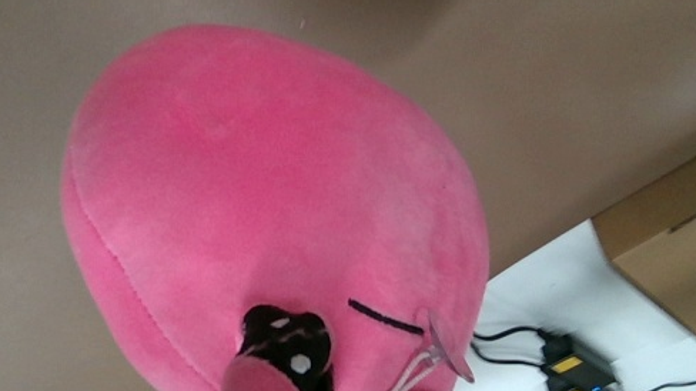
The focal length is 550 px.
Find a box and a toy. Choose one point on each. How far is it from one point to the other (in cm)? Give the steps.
Box: pixel (691, 239), depth ≈ 50.3 cm
Toy: pixel (247, 174), depth ≈ 19.5 cm
Difference in the image plane ≈ 36.9 cm
Depth difference = 50.3 - 19.5 = 30.8 cm
Straight-line distance = √(difference in the image plane² + depth difference²) = √(36.9² + 30.8²) = 48.1 cm
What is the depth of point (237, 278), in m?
0.175
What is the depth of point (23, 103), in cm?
47.3
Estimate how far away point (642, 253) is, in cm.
51.7
